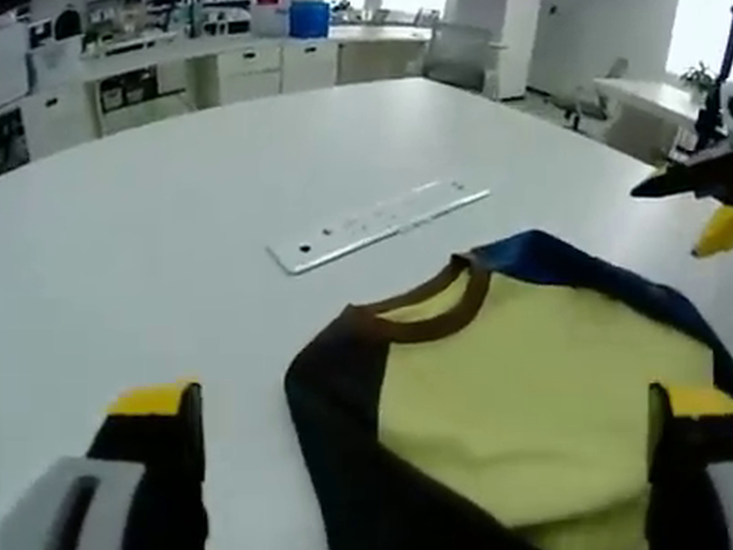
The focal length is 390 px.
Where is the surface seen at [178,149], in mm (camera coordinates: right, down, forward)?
(-327, -198, 568)

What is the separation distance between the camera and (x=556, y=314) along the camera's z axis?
300 mm

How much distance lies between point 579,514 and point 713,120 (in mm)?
970

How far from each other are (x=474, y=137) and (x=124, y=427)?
69.0 centimetres

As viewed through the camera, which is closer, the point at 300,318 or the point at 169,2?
the point at 300,318

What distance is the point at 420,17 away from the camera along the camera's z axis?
4314 mm

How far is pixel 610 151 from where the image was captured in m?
0.66

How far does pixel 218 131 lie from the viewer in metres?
0.63

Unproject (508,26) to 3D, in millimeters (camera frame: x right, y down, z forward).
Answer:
(1485, -2690, 3292)

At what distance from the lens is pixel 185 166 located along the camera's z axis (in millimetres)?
518

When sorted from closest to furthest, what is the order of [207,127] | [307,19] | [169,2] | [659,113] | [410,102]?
1. [207,127]
2. [410,102]
3. [659,113]
4. [307,19]
5. [169,2]

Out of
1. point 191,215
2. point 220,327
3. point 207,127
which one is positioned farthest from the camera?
point 207,127

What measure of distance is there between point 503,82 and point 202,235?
434.6 cm

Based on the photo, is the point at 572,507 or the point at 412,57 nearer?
the point at 572,507

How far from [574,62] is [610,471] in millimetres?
5172

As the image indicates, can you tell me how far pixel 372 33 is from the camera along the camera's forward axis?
8.662 ft

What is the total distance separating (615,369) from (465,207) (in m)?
0.27

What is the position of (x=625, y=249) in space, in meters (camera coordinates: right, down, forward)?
(0.311, -0.023, 0.386)

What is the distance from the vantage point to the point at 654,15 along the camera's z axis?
266.0 cm

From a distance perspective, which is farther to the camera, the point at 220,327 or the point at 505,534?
the point at 220,327

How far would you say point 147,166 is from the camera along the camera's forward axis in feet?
1.71

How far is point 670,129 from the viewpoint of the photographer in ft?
5.57

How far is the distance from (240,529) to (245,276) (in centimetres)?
22.2
